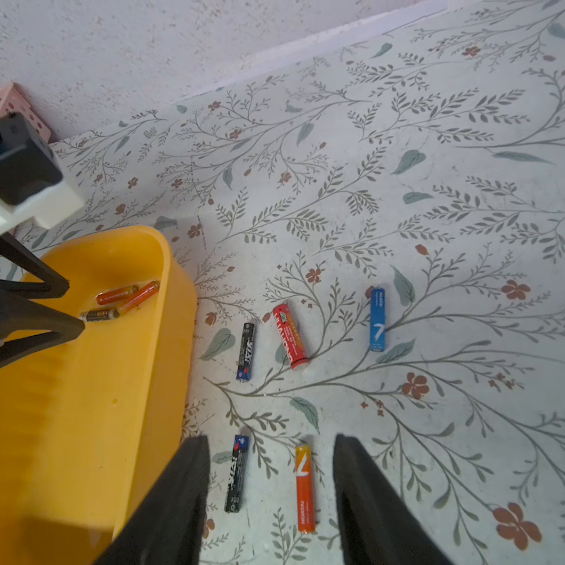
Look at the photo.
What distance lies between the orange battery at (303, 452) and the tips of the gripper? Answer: 123 mm
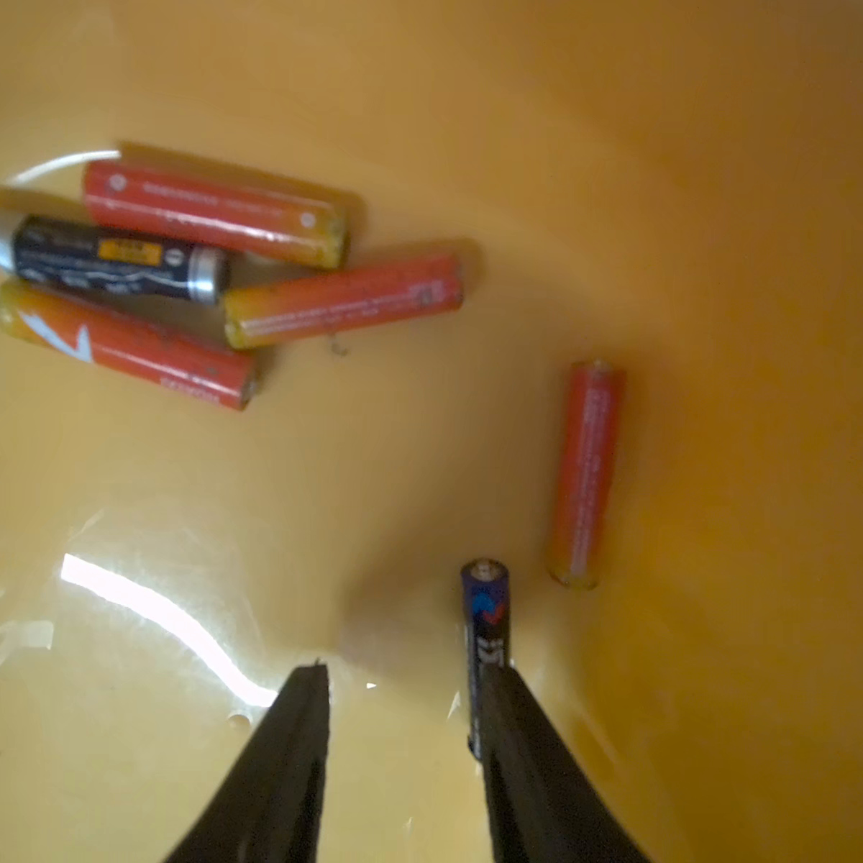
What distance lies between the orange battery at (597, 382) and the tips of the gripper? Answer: 70 mm
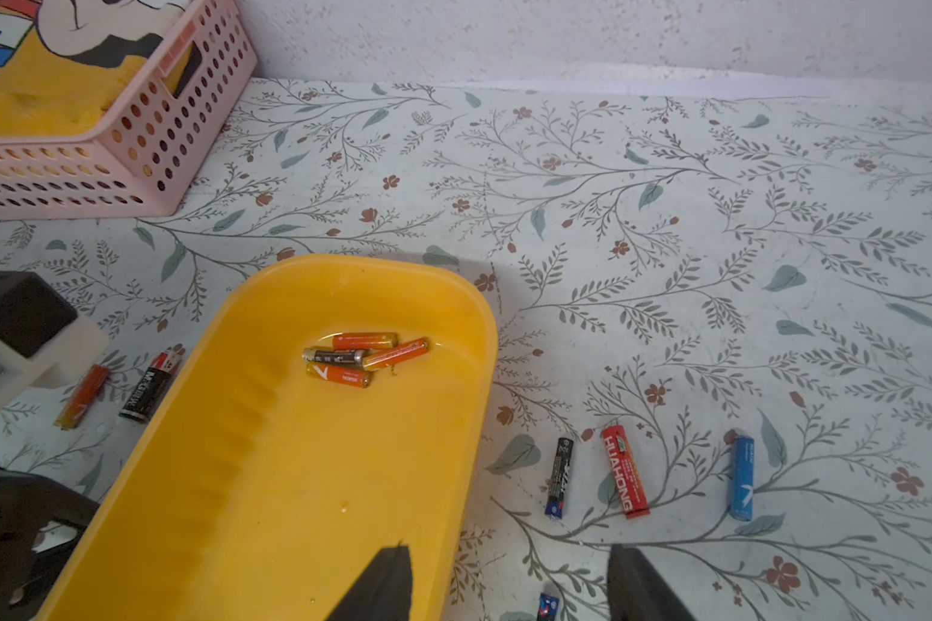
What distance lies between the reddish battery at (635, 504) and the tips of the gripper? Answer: 144 mm
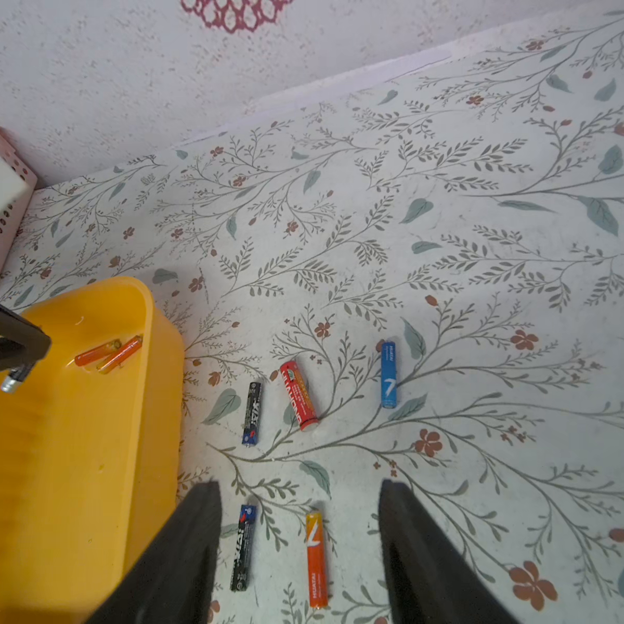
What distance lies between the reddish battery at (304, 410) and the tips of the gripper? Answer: 145 mm
